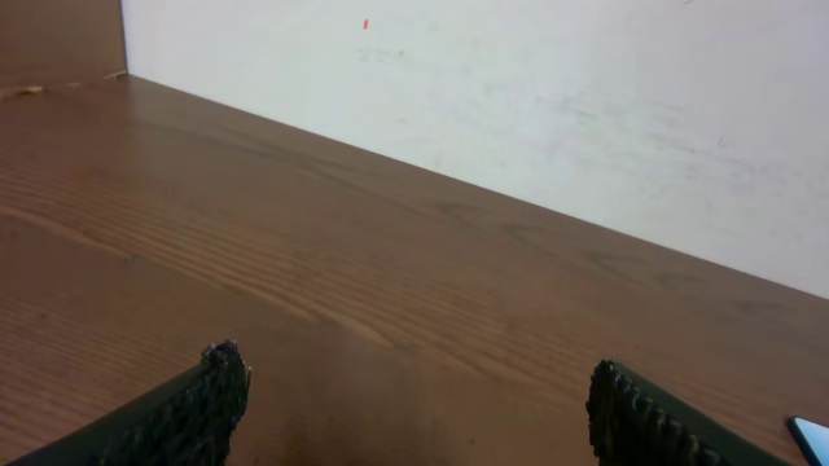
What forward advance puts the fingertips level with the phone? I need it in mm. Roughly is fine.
Estimated 169 mm.
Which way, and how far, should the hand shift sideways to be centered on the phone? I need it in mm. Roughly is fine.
Roughly 327 mm right for the phone.
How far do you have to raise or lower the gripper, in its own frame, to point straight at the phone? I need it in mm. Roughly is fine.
Target offset 231 mm down.
